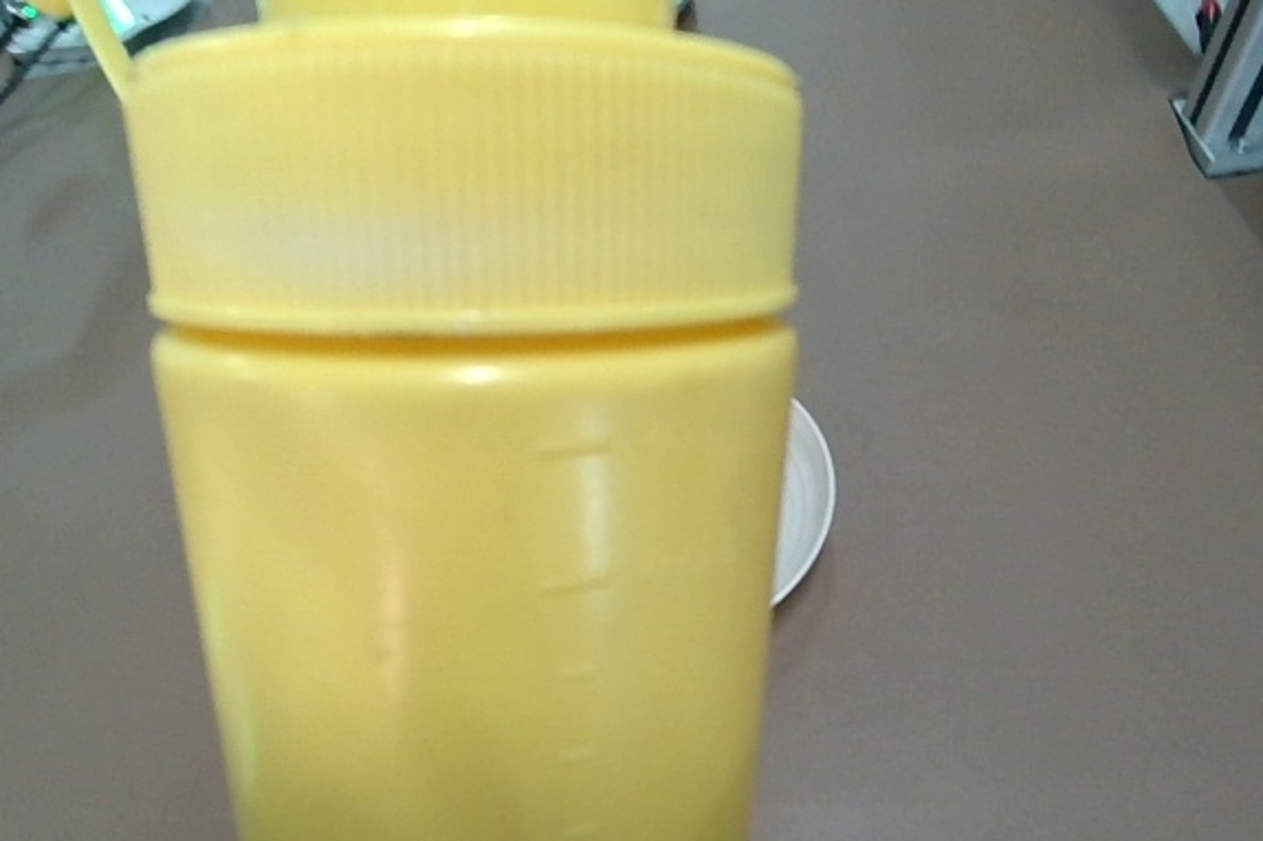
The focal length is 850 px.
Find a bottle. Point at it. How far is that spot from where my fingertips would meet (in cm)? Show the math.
Where the fingertips would meet: at (530, 835), depth ≈ 16.4 cm
Bottle: at (471, 234), depth ≈ 6.3 cm
Forward = object depth − fingertip depth = 6.3 − 16.4 = -10.1 cm
Right of the fingertips ≈ 0.2 cm
Down from the fingertips ≈ -8.1 cm
Total distance = √(forward² + right² + down²) = √((-10.1)² + 0.2² + (-8.1)²) = 12.9 cm
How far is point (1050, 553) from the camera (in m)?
0.42
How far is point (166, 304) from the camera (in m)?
0.07
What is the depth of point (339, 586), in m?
0.07
